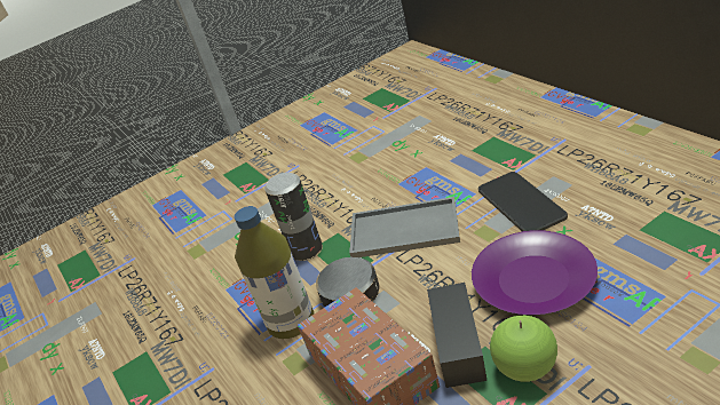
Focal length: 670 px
Distance of the can at pixel (347, 279) from the lens? Round it.
Roughly 0.91 meters.
Tell me the distance from the viewpoint to the spot at (322, 228). Round it.
Approximately 1.08 meters.
What distance separates the block at pixel (456, 335) from the camera? Round it.
I'd estimate 0.78 meters.
Depth check: which is nearer the camera, the box at pixel (370, 358) or the plate at pixel (533, 272)?
Looks like the box.
How distant is the box at pixel (370, 358) from the plate at pixel (533, 272)? Round it.
About 0.27 meters apart.
distance camera the spot at (74, 287)
Round it.
About 1.10 meters.
Identify the one closer to the camera: the spot at (369, 315) or the spot at (554, 80).
the spot at (369, 315)
What distance separates the spot at (376, 98) from the camera? Round it.
Roughly 1.39 meters.
